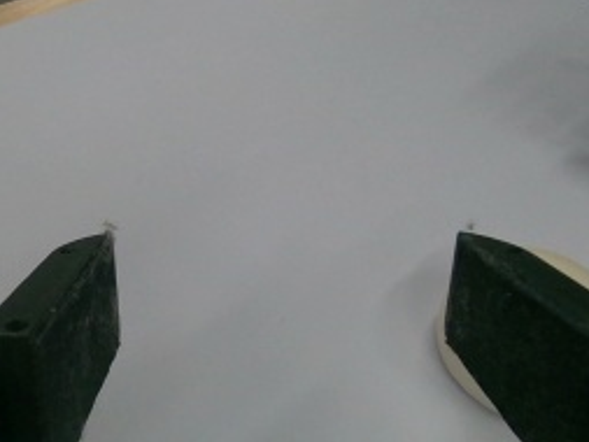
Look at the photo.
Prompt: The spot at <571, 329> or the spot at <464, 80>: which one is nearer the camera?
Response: the spot at <571, 329>

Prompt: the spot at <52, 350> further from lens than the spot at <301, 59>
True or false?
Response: false

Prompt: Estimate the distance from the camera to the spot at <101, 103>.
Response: 11.8 inches

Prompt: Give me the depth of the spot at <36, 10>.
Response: 14.6 inches

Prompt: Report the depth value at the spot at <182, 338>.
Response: 8.1 inches

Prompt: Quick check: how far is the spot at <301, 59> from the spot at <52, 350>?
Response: 12.5 inches

